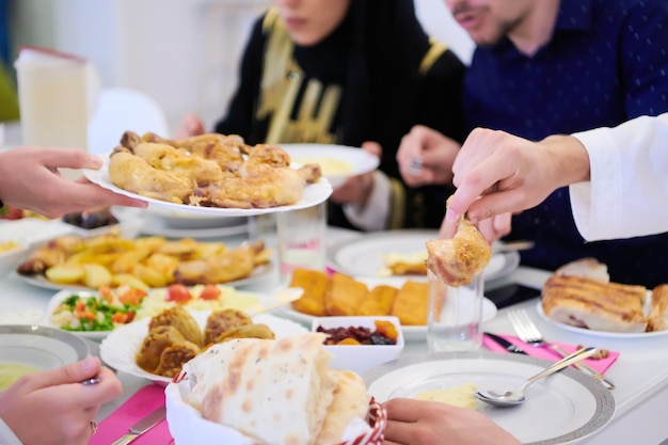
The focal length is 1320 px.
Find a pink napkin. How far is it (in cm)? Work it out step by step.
Location: (550, 352)
Edge pixels: (482, 340), (614, 362)
Apparent size = √((614 - 482)² + (362 - 340)²) = 134 px
Physical size ≈ 15.1 cm
Distance from the camera = focal length · physical size / apparent size = 1320 · 15.1 / 134 = 148.7 cm
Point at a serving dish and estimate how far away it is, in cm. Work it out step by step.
Location: (307, 196)
Edge pixels: (83, 173), (329, 196)
Apparent size = √((329 - 83)² + (196 - 173)²) = 247 px
Physical size ≈ 26.4 cm
Distance from the camera = focal length · physical size / apparent size = 1320 · 26.4 / 247 = 141.1 cm
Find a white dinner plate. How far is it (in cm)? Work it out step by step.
Location: (57, 286)
Edge pixels: (18, 277), (270, 273)
Apparent size = √((270 - 18)² + (277 - 273)²) = 252 px
Physical size ≈ 33.9 cm
Distance from the camera = focal length · physical size / apparent size = 1320 · 33.9 / 252 = 177.6 cm
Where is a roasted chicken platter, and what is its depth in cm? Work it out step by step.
Location: (209, 172)
Edge pixels: (109, 161), (316, 180)
Apparent size = √((316 - 109)² + (180 - 161)²) = 208 px
Physical size ≈ 22.2 cm
Distance from the camera = focal length · physical size / apparent size = 1320 · 22.2 / 208 = 140.9 cm
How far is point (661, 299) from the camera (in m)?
1.592
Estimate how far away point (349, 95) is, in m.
2.438
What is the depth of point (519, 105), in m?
2.085
